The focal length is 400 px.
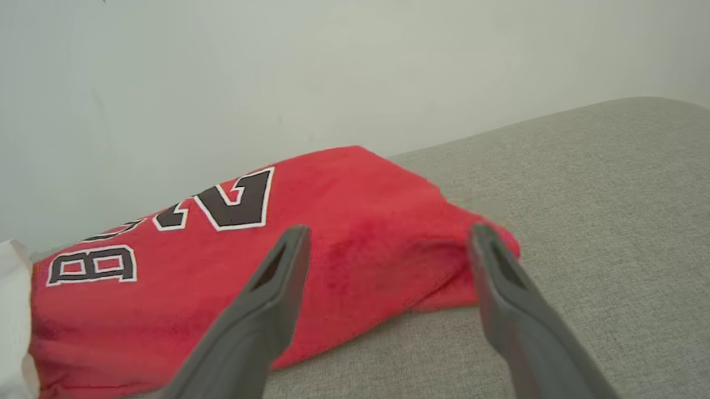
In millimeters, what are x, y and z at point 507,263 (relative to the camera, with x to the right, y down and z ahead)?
(35, 15, 87)

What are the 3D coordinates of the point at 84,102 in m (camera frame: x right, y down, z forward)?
(-0.367, -0.133, 0.573)

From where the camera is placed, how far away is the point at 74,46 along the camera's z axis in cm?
53.8

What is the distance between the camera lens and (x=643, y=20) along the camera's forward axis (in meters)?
0.479

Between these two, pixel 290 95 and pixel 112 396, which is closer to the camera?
pixel 112 396

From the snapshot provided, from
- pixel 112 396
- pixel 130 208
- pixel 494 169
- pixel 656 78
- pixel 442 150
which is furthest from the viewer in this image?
pixel 130 208

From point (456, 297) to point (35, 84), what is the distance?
0.634 meters

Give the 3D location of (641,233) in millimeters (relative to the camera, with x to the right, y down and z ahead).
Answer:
(172, 21, 220)

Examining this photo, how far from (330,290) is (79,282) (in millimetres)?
160

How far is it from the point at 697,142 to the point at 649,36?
292 mm

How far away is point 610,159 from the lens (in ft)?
0.969

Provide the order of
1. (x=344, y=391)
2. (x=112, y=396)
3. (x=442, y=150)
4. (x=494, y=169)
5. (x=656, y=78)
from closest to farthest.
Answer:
(x=344, y=391) → (x=112, y=396) → (x=494, y=169) → (x=442, y=150) → (x=656, y=78)

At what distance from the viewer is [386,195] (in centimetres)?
22.6

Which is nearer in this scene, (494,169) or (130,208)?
(494,169)

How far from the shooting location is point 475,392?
17.5 centimetres

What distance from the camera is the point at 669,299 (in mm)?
180

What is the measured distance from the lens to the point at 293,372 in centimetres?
21.4

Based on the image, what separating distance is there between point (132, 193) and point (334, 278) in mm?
543

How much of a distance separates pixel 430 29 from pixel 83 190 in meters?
0.564

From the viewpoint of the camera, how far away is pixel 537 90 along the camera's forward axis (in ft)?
1.750

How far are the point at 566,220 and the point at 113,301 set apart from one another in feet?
0.917

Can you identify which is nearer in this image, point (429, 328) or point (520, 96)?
point (429, 328)

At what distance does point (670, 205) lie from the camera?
0.234 m
